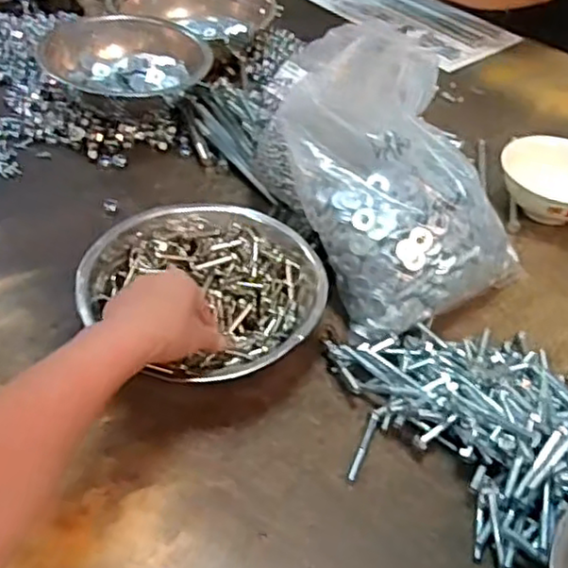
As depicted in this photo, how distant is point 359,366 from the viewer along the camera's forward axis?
0.614 m

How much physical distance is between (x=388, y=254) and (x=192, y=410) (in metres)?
0.228

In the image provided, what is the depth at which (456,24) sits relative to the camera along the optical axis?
1.273 meters

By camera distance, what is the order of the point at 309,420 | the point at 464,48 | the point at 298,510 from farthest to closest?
the point at 464,48 > the point at 309,420 > the point at 298,510

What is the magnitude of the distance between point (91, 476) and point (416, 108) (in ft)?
1.546

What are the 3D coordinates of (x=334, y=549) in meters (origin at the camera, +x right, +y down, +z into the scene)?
(0.038, 0.201, 0.501)

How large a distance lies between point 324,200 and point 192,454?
0.879ft

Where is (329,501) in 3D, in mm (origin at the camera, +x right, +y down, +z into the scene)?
(36, 173, 526)

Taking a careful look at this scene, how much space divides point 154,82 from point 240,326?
457 millimetres

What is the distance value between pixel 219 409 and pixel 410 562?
0.198 meters

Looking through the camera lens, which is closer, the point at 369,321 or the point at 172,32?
the point at 369,321

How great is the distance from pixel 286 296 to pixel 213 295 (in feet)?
0.232

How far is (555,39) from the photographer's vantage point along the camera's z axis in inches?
53.60

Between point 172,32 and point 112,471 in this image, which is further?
point 172,32

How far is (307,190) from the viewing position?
671mm

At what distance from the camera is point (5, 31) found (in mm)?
1036

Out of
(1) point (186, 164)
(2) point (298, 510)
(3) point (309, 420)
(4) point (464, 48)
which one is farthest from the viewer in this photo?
(4) point (464, 48)

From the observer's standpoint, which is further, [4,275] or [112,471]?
[4,275]

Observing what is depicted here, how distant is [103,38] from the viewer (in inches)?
35.06

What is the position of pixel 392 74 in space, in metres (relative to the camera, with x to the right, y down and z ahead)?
(0.114, -0.220, 0.700)

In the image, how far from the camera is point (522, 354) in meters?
0.645

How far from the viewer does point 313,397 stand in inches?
23.59

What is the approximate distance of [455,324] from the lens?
0.675m
